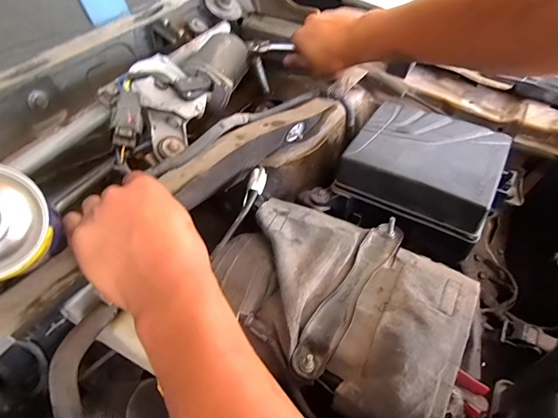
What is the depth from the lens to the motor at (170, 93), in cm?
40.2
